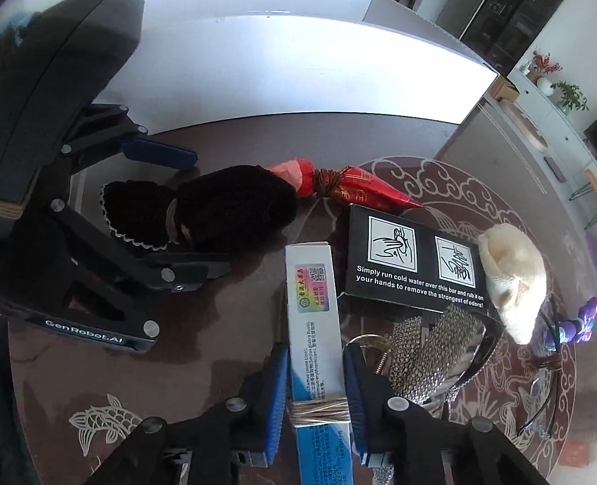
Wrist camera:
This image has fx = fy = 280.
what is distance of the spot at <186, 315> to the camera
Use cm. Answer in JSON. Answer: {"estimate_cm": 14.3}
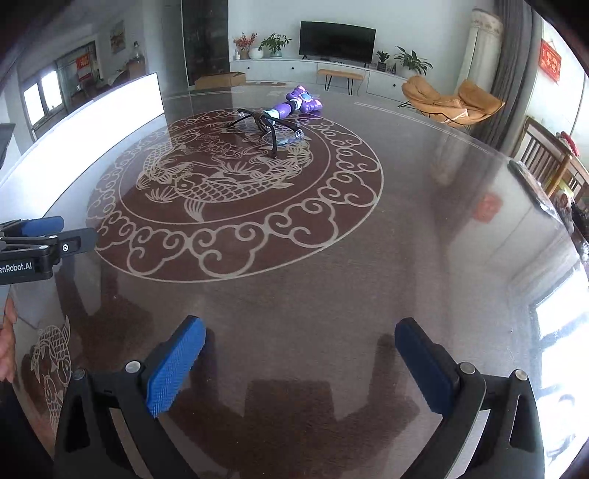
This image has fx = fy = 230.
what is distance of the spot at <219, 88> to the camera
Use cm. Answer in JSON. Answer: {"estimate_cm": 45.4}
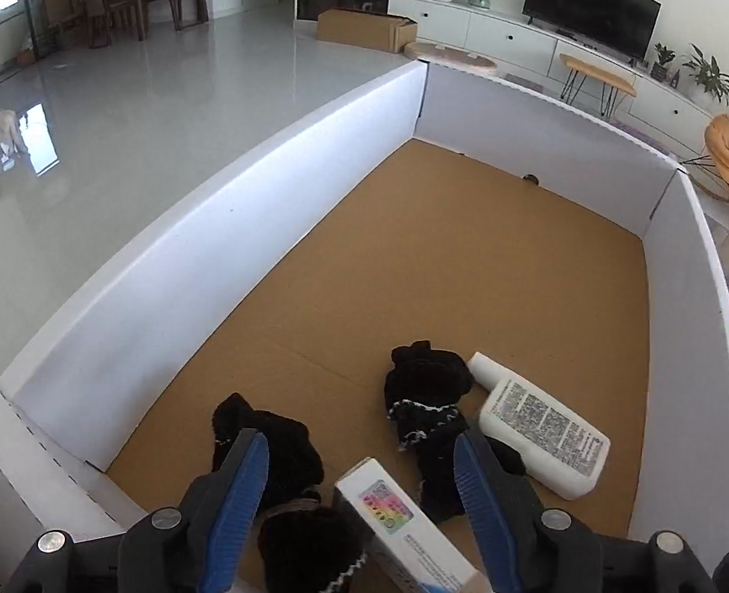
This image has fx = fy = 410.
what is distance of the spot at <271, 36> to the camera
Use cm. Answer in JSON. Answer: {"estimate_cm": 269.3}
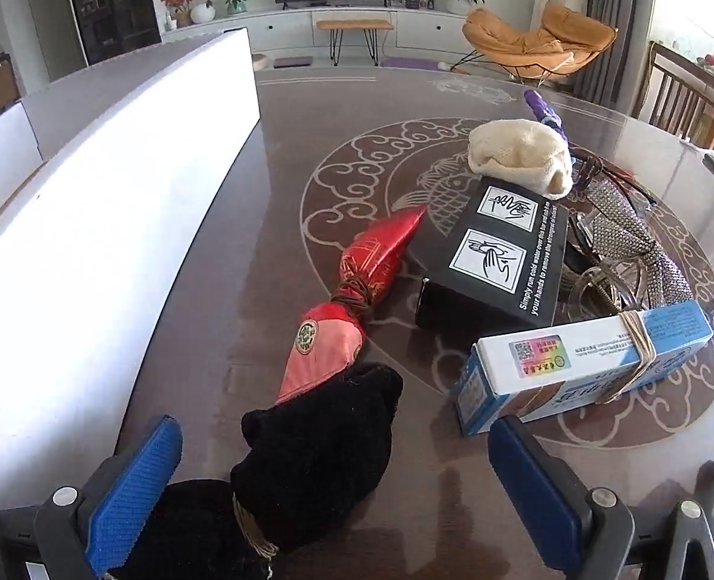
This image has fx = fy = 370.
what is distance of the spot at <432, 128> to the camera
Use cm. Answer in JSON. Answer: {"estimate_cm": 32.2}
